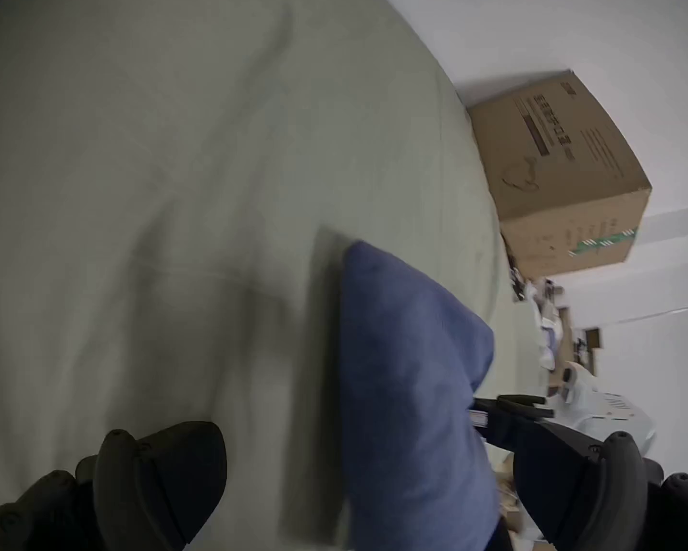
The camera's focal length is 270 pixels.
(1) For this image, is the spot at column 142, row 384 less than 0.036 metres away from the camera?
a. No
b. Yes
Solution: a
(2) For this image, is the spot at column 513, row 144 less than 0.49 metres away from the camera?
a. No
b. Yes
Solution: a
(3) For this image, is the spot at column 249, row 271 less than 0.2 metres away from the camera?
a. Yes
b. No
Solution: a
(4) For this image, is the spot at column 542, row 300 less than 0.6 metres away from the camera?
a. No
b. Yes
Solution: a
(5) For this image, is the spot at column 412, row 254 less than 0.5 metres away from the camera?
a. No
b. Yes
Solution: b
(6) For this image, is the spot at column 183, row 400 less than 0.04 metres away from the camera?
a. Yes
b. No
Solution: b
